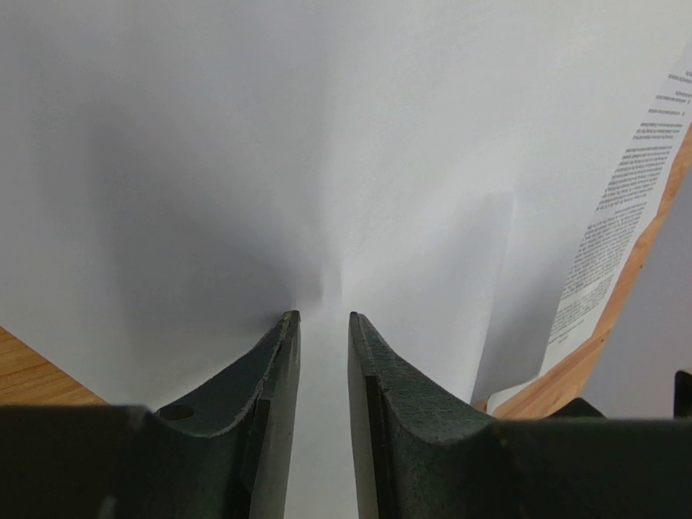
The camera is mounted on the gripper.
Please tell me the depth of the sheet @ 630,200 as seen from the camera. approx. 13.9 inches
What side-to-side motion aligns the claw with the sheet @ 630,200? 9.1 inches to the right
